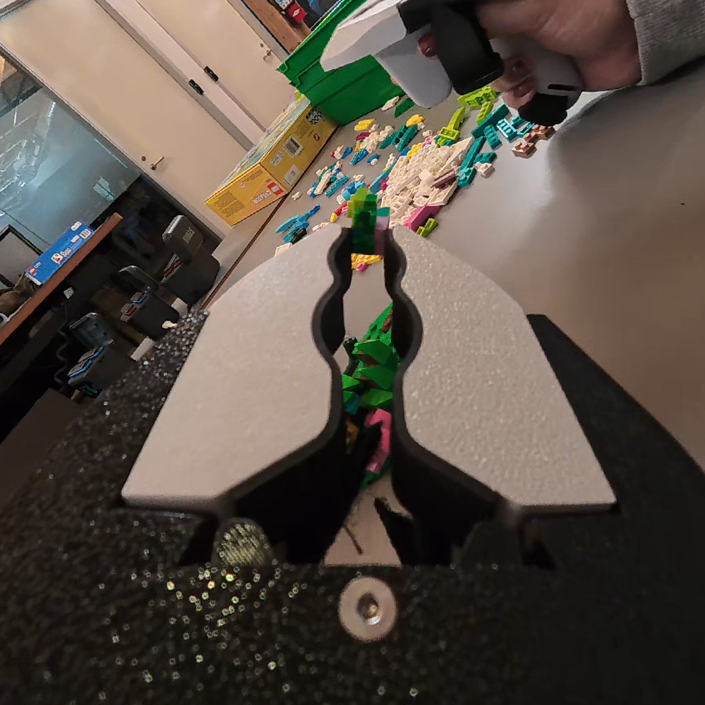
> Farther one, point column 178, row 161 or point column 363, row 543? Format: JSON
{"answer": "point column 178, row 161"}
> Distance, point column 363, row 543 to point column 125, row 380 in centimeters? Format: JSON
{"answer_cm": 14.5}
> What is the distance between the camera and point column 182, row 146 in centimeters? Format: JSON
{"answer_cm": 416.5}
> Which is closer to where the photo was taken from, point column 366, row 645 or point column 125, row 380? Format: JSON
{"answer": "point column 366, row 645"}
